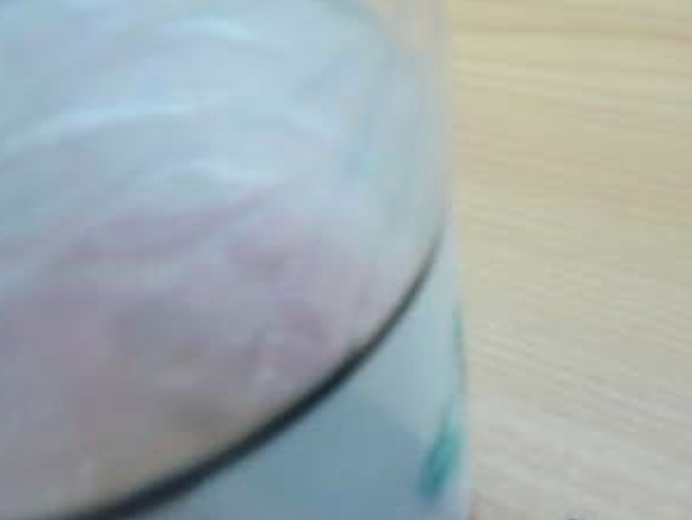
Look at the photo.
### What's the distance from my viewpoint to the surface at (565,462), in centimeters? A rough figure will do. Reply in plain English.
The surface at (565,462) has a depth from the camera of 21 cm.

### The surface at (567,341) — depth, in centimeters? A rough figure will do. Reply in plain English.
The surface at (567,341) has a depth from the camera of 23 cm.

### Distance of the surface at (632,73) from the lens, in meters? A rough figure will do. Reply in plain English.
The distance between the lens and the surface at (632,73) is 0.28 m.

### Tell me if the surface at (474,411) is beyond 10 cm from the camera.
Yes

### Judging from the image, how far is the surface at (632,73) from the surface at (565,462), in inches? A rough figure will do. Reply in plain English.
The distance of the surface at (632,73) from the surface at (565,462) is about 5 in.

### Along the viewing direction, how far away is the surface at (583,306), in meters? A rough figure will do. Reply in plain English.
The camera sees the surface at (583,306) at a depth of 0.23 m.

